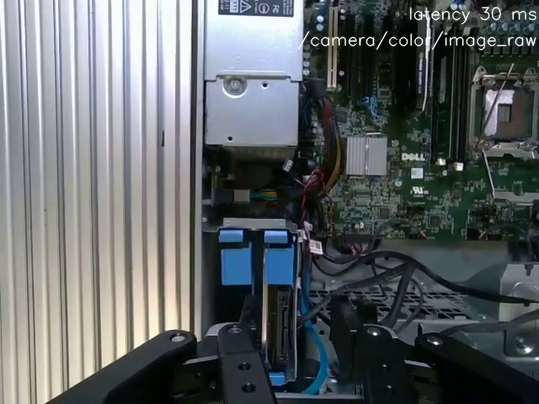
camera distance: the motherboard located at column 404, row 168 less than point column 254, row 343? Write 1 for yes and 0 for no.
0

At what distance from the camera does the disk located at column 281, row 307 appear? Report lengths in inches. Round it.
10 inches

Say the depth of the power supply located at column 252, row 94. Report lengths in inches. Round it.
9 inches

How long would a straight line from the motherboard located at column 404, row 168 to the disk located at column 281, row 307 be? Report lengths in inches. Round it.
9 inches

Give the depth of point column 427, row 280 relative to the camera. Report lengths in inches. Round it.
15 inches

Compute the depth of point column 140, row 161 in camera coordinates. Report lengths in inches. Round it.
15 inches

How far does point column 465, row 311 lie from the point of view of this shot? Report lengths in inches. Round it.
13 inches

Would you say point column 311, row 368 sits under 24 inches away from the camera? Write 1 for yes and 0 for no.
1

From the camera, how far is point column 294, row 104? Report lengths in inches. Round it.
9 inches

